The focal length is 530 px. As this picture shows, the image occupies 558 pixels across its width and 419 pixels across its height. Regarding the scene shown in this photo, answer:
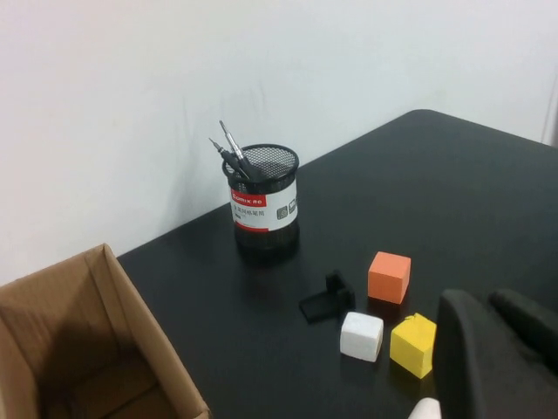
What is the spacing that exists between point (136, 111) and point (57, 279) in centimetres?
23.8

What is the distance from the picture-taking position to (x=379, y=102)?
0.84 metres

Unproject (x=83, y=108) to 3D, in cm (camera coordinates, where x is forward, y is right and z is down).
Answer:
(56.7, -20.5, -12.0)

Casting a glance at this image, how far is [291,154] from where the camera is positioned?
0.63 meters

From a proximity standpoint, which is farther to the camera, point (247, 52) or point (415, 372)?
point (247, 52)

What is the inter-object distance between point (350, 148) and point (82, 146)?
0.41 meters

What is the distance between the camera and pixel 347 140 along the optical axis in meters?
0.83

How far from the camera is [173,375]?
0.38 metres

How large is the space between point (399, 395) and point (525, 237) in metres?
0.27

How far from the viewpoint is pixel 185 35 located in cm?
60.0

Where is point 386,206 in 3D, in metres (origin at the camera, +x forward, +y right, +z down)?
(0.688, 0.144, -0.020)

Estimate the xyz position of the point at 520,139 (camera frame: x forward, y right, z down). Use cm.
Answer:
(79.4, 36.3, -12.2)

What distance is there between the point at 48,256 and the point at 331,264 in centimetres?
32.6

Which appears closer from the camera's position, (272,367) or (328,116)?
(272,367)

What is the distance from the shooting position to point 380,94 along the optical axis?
836mm

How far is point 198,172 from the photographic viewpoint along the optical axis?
0.69 meters

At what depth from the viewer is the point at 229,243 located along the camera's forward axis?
65.5 cm

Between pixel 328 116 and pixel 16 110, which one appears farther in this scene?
pixel 328 116

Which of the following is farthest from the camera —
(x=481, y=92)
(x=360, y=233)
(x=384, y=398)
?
(x=481, y=92)

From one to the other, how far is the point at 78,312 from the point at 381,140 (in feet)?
1.77

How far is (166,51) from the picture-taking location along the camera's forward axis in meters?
0.59

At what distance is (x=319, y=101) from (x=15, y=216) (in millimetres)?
427

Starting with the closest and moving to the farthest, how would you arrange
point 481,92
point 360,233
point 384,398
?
point 384,398 → point 360,233 → point 481,92
